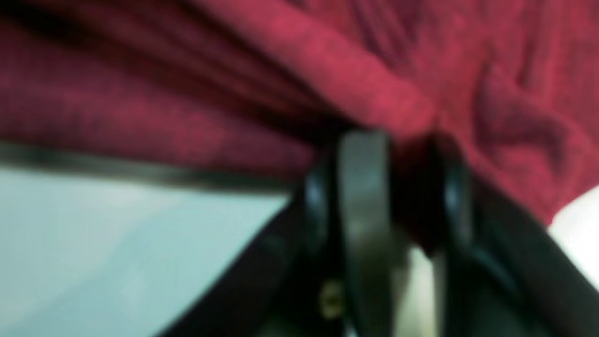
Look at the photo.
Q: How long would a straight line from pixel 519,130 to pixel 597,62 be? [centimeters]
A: About 2.6 centimeters.
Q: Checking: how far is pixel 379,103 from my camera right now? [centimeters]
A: Maybe 11.1 centimeters.
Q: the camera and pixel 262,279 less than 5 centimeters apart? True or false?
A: False
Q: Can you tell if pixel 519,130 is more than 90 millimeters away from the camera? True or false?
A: True
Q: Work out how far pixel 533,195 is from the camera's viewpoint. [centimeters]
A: Estimated at 11.4 centimeters.
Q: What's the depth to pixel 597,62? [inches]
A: The depth is 4.5 inches.
